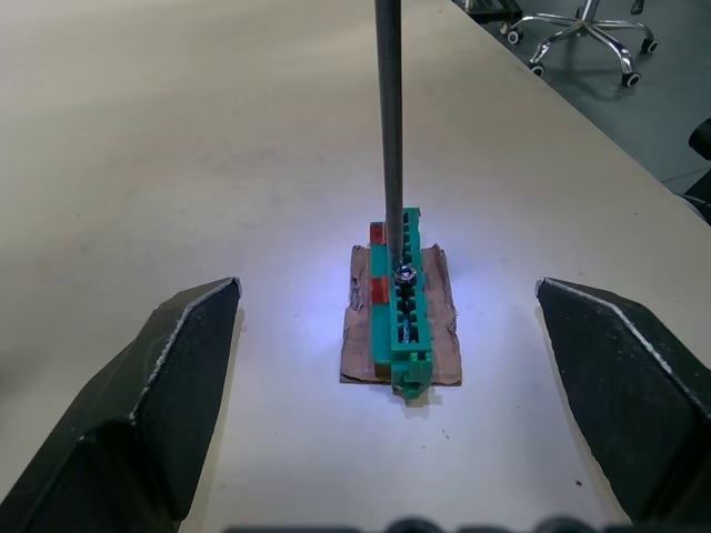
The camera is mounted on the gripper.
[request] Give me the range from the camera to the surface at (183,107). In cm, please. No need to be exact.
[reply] 19 centimetres
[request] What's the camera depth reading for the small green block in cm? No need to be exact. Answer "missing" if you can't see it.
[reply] 10 centimetres
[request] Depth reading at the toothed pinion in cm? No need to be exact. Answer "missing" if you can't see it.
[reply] missing
